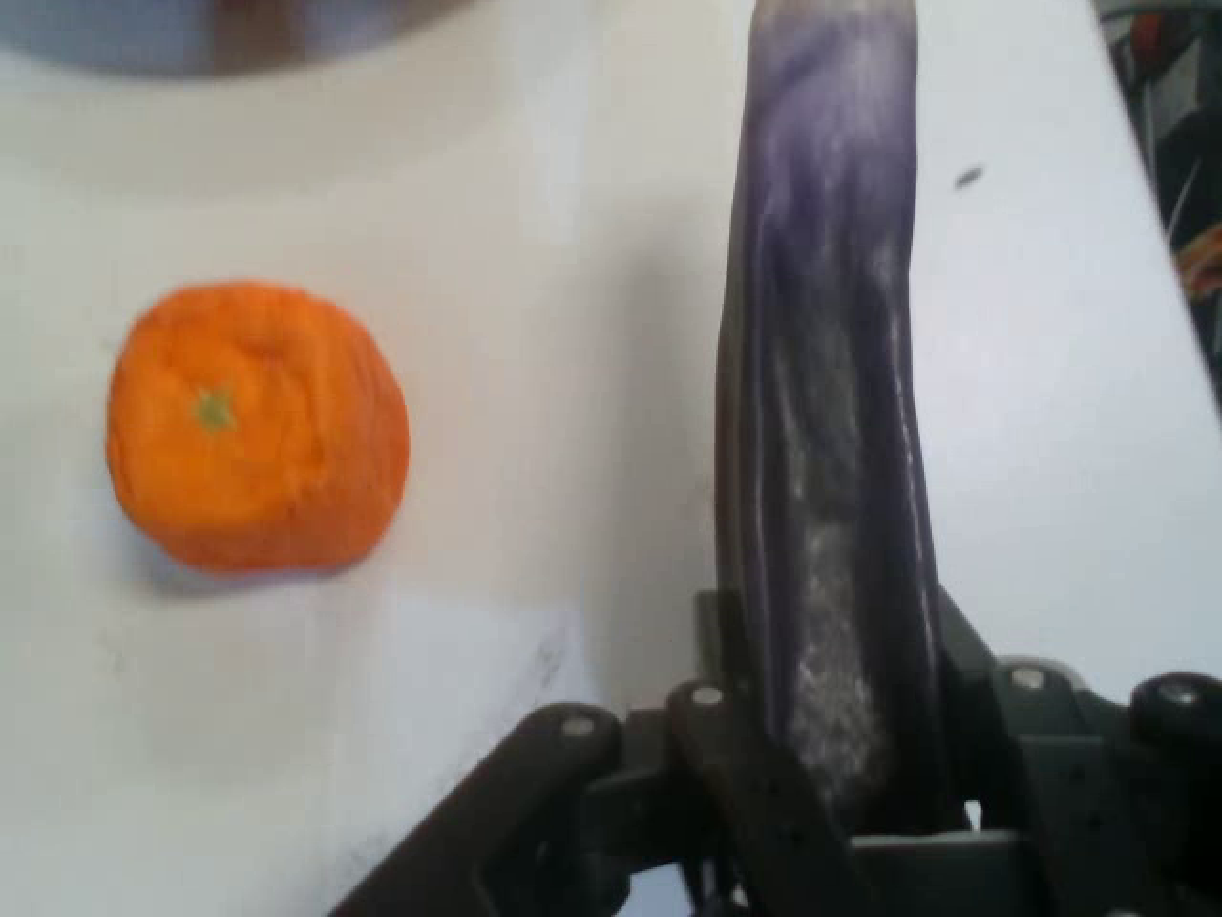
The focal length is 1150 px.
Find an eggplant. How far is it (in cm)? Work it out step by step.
Location: (825, 543)
Edge pixels: (718, 421), (913, 412)
Apparent size = sqrt((913 - 718)**2 + (421 - 412)**2) = 195 px
Actual size ~ 2.9 cm
Depth = focal length * actual size / apparent size = 1150 * 2.9 / 195 = 17.1 cm
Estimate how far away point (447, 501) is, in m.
0.277
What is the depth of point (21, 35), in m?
0.296
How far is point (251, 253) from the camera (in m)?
0.288
